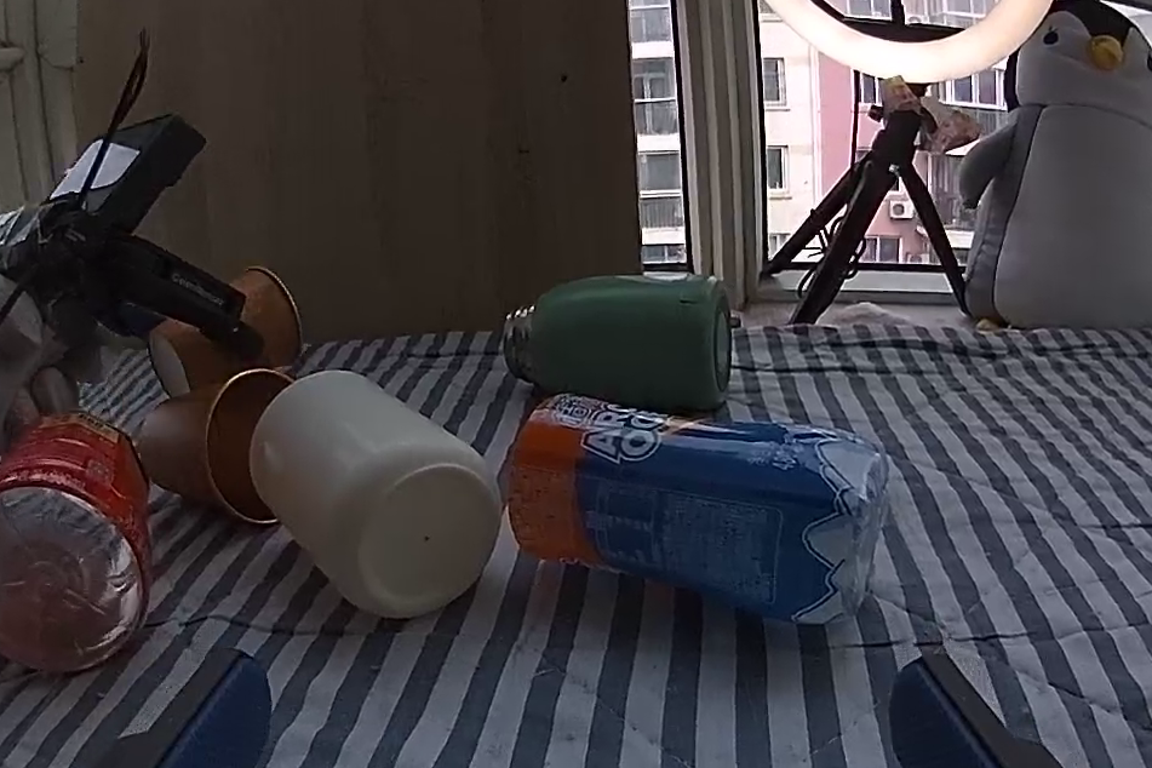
Explaining to a person looking back at the camera: is the blue-orange packet at <764, 516> on their right or left relative to the orange cup at <193, 445>?
left

Someone behind the camera is looking at the green bottle at <630, 340>. Which way should they turn their head to see the white cup at <394, 505>, left or right?
left

A laser rangefinder at the camera fires one pulse that strikes both the green bottle at <630, 340> and the blue-orange packet at <764, 516>. Does the reflection off the green bottle at <630, 340> come back earlier?
no

If the robot grabbed the green bottle at <630, 340> when it meant to grab the white cup at <394, 505>, did it err to the right or left?
right

The blue-orange packet at <764, 516> would fall on which page of a book spread, left or right, if the image is printed mirrored?
left

